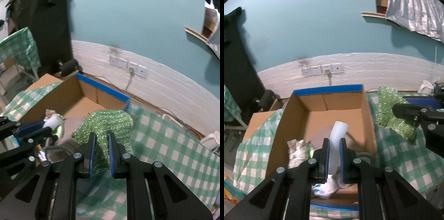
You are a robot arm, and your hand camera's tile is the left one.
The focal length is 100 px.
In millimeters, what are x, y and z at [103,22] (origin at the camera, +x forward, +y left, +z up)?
(593, 30, 664)

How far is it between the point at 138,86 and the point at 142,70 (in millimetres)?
153

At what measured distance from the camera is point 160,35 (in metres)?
0.472

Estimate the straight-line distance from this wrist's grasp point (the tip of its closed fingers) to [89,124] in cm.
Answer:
2.4

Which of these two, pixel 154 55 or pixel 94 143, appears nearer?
pixel 94 143

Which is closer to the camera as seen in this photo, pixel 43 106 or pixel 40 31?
pixel 43 106

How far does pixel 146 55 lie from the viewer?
2.069ft

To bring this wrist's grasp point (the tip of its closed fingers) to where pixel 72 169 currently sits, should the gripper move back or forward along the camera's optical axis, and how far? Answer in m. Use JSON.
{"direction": "back", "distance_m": 0.068}

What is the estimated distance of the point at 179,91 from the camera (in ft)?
2.129

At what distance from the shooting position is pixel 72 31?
2.558 ft

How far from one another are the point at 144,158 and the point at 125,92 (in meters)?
0.760

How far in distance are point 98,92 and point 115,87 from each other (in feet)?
2.255

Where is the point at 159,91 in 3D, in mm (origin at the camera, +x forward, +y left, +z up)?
(762, -397, 144)

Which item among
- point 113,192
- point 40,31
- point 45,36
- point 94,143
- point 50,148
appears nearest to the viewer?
point 94,143

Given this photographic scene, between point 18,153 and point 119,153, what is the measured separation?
0.361 feet

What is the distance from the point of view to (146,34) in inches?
20.46

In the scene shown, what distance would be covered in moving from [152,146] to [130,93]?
698mm

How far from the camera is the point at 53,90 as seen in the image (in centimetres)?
30.5

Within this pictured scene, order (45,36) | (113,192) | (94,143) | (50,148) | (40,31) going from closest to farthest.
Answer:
(94,143) < (50,148) < (113,192) < (40,31) < (45,36)

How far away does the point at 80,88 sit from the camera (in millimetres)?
410

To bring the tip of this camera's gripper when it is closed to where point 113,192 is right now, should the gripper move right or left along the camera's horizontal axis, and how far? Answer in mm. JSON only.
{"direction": "right", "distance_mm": 22}

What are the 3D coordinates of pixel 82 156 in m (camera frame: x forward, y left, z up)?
(0.076, 0.021, -0.038)

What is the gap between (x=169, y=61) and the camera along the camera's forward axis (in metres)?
0.555

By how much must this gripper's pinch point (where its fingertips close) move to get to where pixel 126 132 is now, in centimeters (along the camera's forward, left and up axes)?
(1.3, -3.2, 0.5)

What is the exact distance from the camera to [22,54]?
1.621ft

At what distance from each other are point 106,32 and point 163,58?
47.4 cm

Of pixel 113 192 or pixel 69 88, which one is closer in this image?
pixel 113 192
